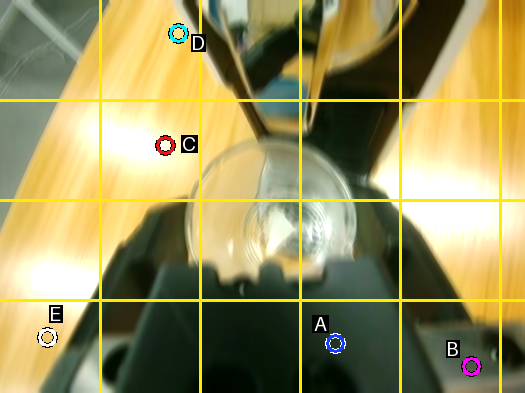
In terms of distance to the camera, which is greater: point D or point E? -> Point D.
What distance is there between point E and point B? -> About 35.0cm.
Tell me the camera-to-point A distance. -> About 4.3cm.
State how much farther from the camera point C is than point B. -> About 22.8cm.
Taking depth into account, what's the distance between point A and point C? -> About 27.8cm.
